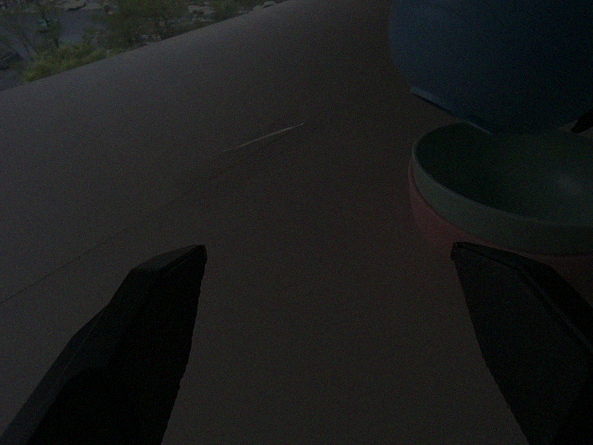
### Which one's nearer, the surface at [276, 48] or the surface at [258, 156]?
That would be the surface at [258, 156].

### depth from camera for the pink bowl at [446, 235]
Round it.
Roughly 22 centimeters from the viewpoint.

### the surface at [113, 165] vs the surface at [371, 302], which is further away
The surface at [113, 165], it's more distant.

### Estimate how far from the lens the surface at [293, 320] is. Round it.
The surface at [293, 320] sits about 23 centimeters away.

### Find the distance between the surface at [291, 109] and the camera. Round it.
About 43 centimeters.

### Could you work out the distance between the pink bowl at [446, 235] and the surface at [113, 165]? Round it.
Looks like 32 centimeters.

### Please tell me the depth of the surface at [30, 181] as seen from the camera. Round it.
I'd say 36 centimeters.

